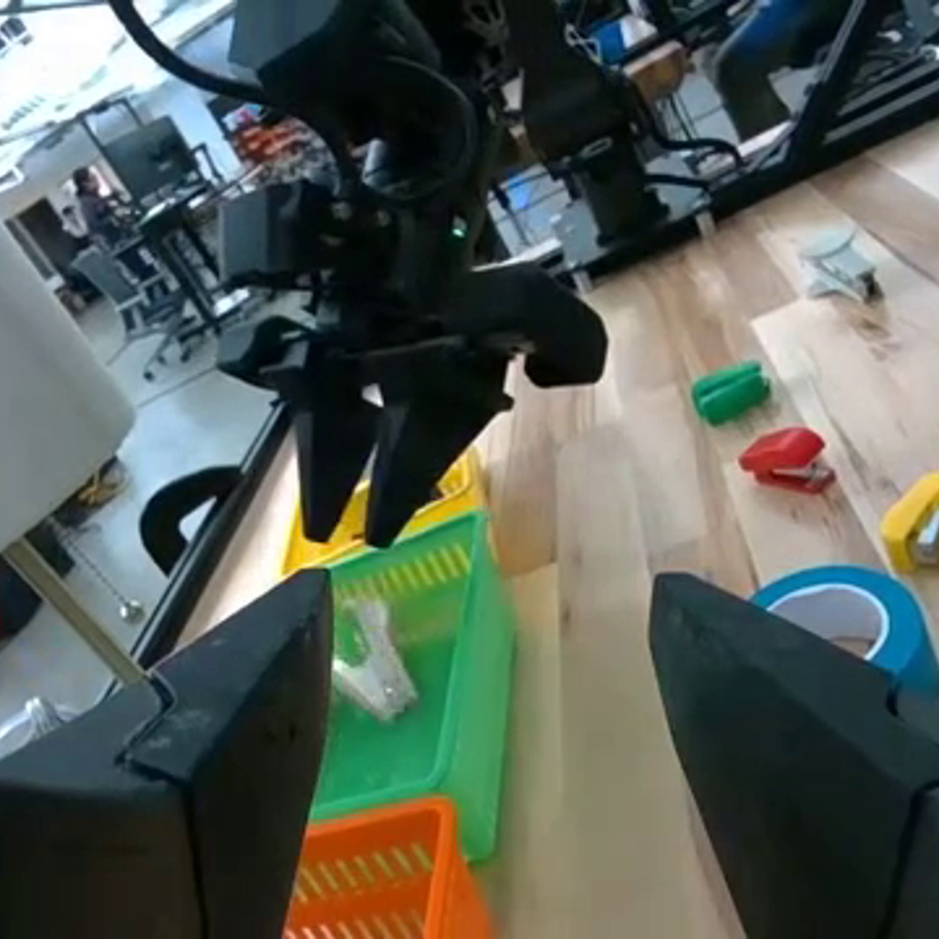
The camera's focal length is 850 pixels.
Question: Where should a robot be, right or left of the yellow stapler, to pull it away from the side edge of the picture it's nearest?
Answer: left

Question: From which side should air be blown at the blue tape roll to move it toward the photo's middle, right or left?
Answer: right

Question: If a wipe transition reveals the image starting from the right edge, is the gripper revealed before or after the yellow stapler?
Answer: after

